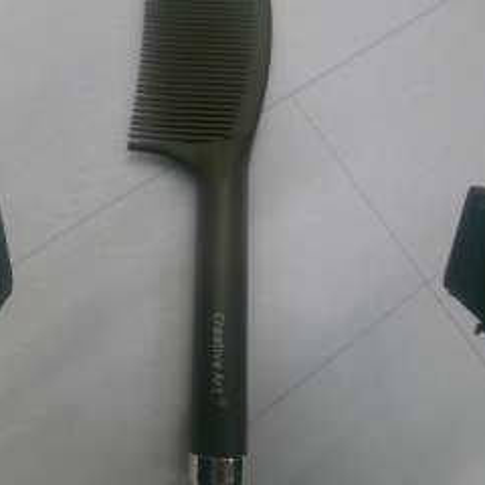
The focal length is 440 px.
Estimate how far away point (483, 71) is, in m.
0.189
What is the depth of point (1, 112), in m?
0.165
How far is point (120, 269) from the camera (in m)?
0.160
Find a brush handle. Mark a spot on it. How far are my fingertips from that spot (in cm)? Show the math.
Where the fingertips would meet: pixel (219, 223), depth ≈ 10.8 cm
Brush handle: pixel (219, 382), depth ≈ 14.2 cm
Ahead = object depth − fingertip depth = 14.2 − 10.8 = 3.4 cm
Right of the fingertips ≈ 0.1 cm
Down from the fingertips ≈ 5.0 cm
Distance = √(ahead² + right² + down²) = √(3.4² + 0.1² + 5.0²) = 6.0 cm
